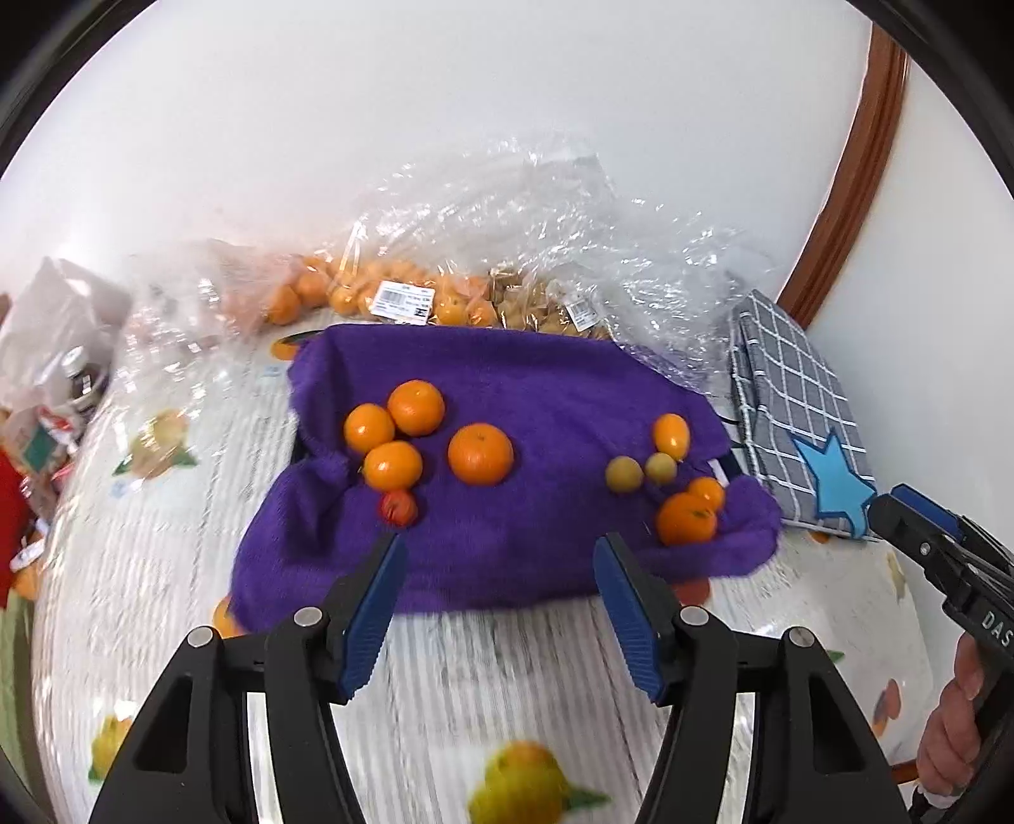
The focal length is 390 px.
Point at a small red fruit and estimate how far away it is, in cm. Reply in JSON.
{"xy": [399, 510], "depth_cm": 21.7}
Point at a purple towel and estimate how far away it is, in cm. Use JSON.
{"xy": [575, 404], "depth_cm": 32.6}
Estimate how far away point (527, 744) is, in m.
0.16
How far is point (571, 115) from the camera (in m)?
0.31
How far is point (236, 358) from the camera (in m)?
0.27
